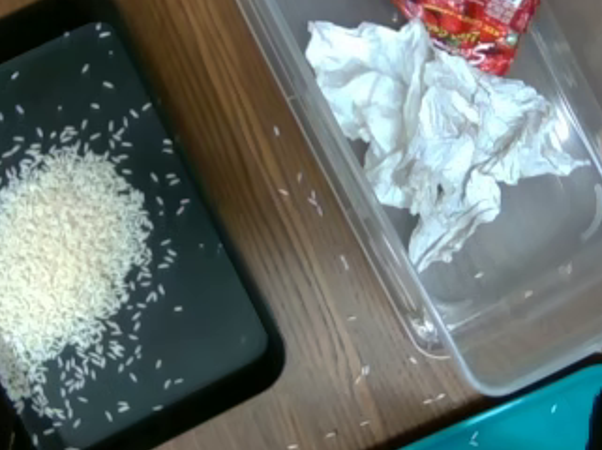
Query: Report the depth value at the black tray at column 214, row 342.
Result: 0.403m
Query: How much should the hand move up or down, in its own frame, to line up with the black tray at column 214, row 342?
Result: 0.193m down
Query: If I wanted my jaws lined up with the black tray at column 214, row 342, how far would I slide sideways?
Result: 0.058m to the left
